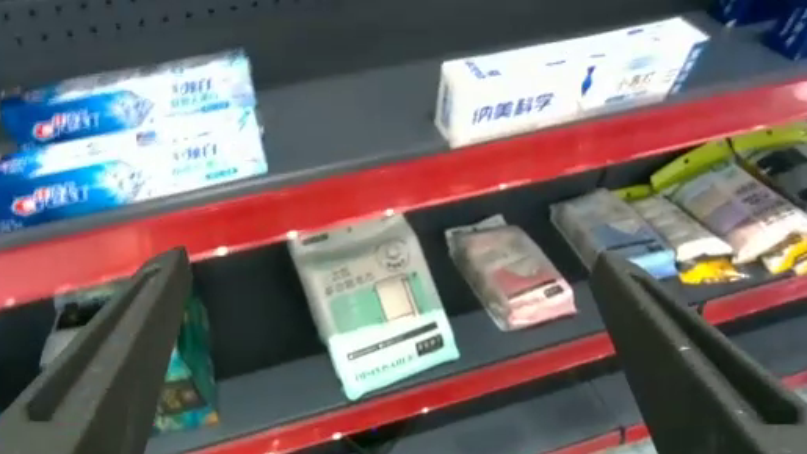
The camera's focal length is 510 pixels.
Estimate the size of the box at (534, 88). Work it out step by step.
Actual size: about 22.3 cm
Endpoints: (436, 107), (697, 57)
Apparent size = sqrt((697 - 436)^2 + (107 - 57)^2) = 266 px
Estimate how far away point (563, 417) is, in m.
1.09
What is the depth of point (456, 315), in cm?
79.4
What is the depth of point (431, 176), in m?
0.41
